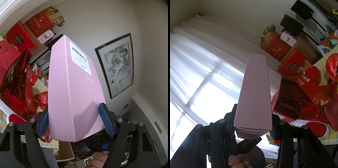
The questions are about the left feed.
The red gift box located at [18, 38] is at a depth of 423mm.
Looking through the camera, the pink box located at [75, 90] is about 99mm away.
The direct distance between the pink box located at [75, 90] and pixel [126, 74] works out to 2290mm.
